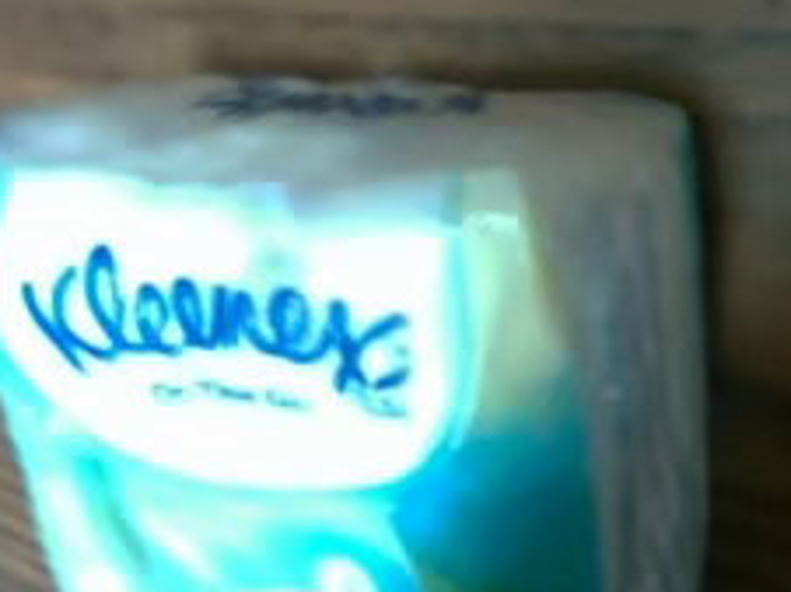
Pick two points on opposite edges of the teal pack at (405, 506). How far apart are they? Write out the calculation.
Physical span ≈ 5.3 cm
Endpoints: (33, 506), (701, 506)
Span in pixels = 701 − 33 = 668 px
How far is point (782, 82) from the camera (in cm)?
8.2
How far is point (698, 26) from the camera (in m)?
0.084
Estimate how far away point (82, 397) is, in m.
0.081
